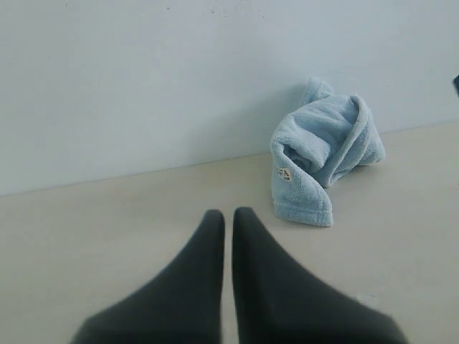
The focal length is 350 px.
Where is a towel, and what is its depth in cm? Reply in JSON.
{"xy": [322, 158], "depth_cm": 51.4}
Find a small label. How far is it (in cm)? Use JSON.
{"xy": [285, 175], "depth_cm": 49.1}
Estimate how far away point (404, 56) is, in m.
0.711
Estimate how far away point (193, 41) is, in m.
0.616
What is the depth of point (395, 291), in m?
0.372
